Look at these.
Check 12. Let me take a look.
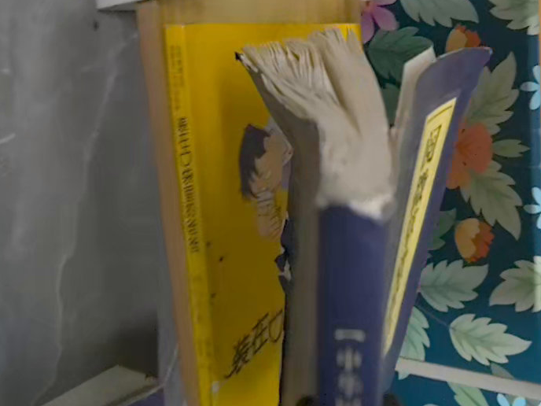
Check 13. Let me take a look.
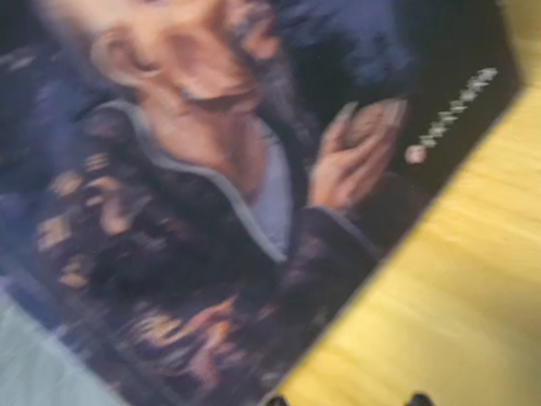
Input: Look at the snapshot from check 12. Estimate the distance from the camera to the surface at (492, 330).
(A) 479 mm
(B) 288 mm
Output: A
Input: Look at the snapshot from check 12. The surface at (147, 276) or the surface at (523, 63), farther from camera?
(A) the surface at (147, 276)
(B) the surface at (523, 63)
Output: B
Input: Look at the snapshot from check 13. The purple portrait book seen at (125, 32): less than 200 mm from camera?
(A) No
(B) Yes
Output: B
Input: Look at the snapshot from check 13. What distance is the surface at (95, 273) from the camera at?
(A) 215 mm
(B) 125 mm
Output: B
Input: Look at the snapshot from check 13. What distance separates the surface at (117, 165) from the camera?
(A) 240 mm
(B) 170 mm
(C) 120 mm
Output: C
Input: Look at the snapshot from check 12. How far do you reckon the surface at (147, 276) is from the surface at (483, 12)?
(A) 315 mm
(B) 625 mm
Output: A
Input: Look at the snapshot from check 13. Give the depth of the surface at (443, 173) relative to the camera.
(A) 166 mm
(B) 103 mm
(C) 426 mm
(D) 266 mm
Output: A
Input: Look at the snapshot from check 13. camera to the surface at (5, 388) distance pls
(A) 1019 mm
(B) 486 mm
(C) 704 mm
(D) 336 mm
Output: B
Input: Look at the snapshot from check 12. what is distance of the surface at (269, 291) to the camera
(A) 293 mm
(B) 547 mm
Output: A
